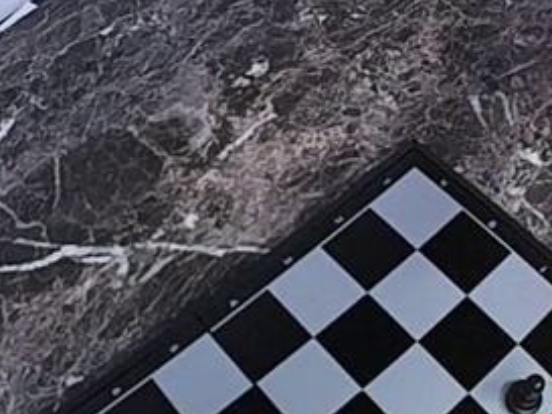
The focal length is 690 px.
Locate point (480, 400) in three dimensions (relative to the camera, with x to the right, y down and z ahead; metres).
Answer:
(0.086, 0.078, 0.272)

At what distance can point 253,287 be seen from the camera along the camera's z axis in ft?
1.019

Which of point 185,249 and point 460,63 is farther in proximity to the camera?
point 460,63

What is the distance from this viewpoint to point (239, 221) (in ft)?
1.148

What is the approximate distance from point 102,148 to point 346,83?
0.474ft

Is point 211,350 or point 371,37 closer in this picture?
point 211,350

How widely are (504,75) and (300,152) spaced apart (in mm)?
131

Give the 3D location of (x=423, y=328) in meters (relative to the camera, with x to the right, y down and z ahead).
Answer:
(0.064, 0.051, 0.292)

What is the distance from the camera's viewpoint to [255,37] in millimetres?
421

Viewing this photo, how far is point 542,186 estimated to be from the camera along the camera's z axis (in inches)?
13.58

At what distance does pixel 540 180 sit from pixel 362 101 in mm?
107

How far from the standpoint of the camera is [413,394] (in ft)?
0.907

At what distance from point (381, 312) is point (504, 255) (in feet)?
0.210

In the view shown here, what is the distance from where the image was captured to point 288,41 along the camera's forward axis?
417mm

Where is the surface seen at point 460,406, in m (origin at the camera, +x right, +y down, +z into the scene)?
(0.077, 0.081, 0.272)

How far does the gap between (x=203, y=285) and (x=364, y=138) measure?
118 millimetres

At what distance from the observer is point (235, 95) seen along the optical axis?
39.6cm

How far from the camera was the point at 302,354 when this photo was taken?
29.0cm

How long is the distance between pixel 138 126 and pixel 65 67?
78mm

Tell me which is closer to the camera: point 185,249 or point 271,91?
point 185,249

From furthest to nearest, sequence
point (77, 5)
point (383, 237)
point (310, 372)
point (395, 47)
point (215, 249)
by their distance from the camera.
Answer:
point (77, 5) > point (395, 47) > point (215, 249) > point (383, 237) > point (310, 372)

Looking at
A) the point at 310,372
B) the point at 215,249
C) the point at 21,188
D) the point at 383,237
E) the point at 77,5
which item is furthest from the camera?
the point at 77,5

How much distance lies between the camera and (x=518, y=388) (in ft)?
0.881
